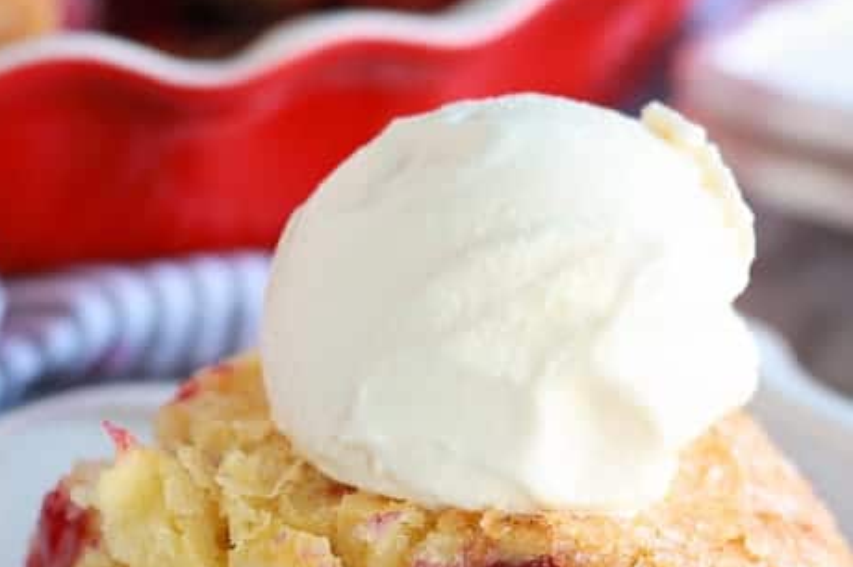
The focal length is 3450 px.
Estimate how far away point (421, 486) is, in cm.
36.5
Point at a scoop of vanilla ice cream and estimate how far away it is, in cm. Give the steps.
Location: (514, 306)
Opposite edges: (266, 365), (751, 251)
Apparent size = √((751 − 266)² + (365 − 251)²) = 498 px
Actual size ≈ 5.3 cm
Depth = focal length × actual size ÷ apparent size = 3450 × 5.3 ÷ 498 = 36.7 cm
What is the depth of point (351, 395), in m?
0.366
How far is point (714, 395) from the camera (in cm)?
37.1
